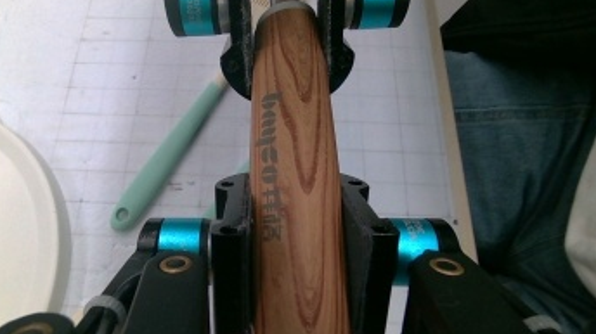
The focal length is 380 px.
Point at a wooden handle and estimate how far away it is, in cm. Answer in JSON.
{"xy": [300, 329], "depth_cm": 7.4}
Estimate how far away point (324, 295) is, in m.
0.076
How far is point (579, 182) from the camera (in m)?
0.284
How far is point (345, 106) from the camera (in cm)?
23.6
